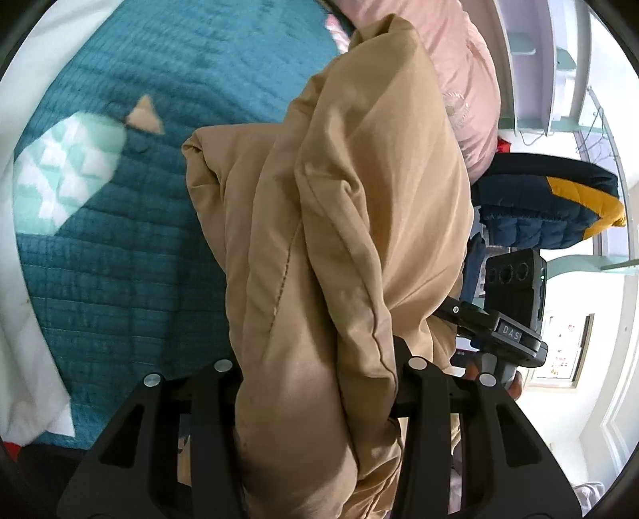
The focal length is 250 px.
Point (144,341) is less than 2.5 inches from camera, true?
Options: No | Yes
No
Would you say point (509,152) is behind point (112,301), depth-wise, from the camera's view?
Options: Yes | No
Yes
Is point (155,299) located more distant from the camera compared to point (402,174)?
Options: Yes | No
Yes
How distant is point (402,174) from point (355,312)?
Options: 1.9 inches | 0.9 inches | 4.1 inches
1.9 inches
